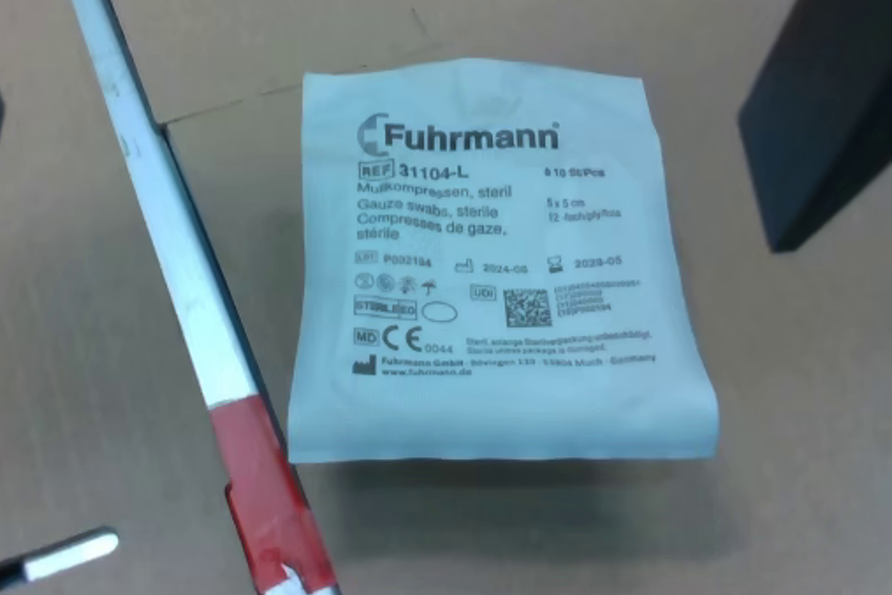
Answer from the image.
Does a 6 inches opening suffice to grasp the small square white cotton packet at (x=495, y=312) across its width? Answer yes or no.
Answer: yes
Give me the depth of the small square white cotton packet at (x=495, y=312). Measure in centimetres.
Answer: Looks like 19.8 centimetres.
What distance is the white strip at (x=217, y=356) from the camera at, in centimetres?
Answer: I'd say 23.0 centimetres.
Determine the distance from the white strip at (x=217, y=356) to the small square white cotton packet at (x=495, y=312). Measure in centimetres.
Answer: That's roughly 6.4 centimetres.
